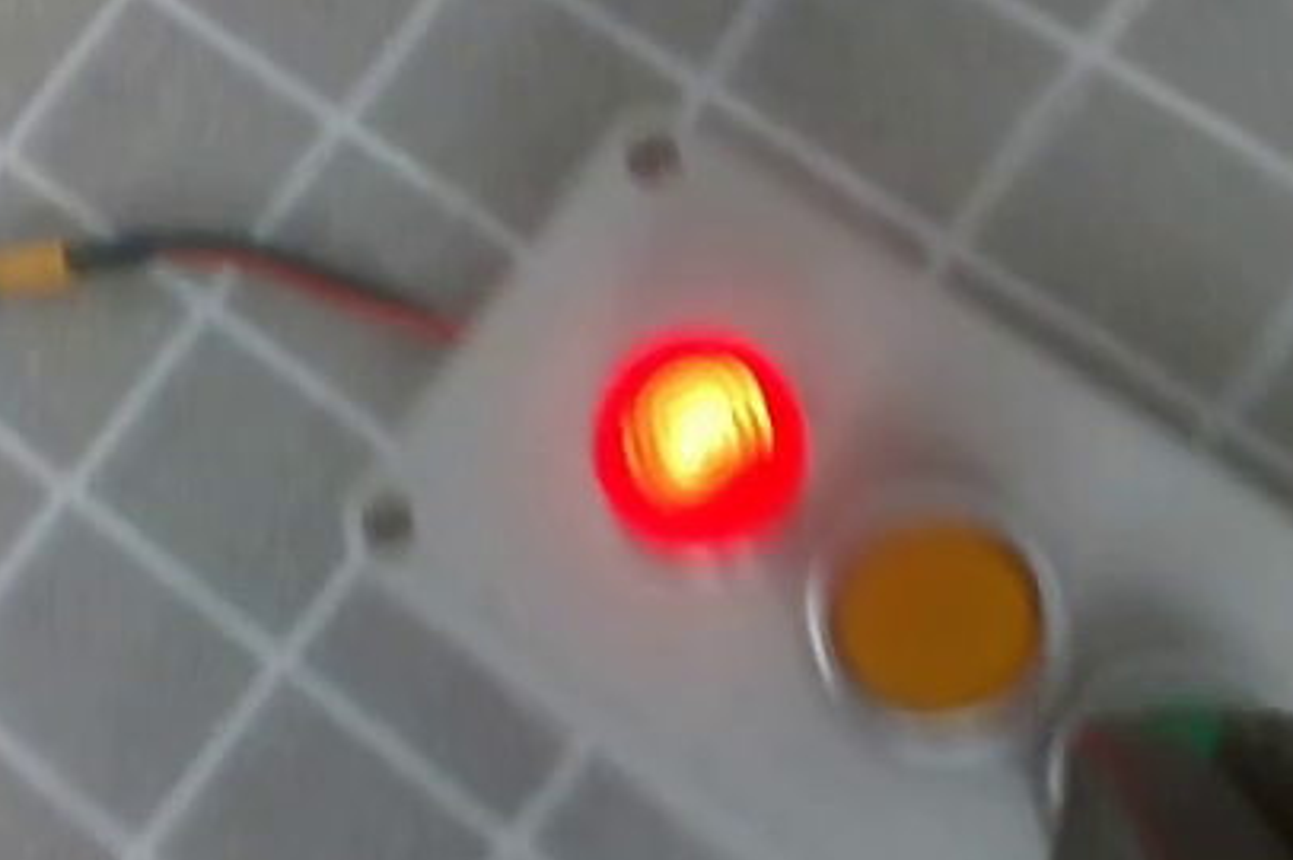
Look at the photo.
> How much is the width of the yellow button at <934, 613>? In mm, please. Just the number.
24
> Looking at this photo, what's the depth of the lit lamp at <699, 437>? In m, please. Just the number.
0.233
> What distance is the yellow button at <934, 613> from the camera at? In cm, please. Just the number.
22.9
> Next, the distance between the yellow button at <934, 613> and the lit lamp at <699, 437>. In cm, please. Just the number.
3.5
